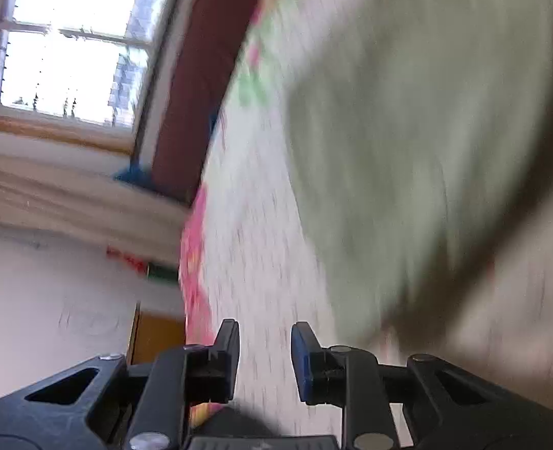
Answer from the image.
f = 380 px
How far away does the point at 156,339 sit from the point where this was shot, in metres?
1.4
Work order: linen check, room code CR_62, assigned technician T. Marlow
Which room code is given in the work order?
CR_62
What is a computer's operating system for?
It manages the computer's hardware and lets other programs run on it.
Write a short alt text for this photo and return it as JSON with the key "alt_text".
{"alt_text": "Tilted view of a room with a black gripper near a grey-green cloth on a pale surface"}
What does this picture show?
A blurry, tilted indoor view shows a black gripper in front of a pale surface with pink patterning and a grey-green cloth, with a bright window behind.
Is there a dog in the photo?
No, there isn't.
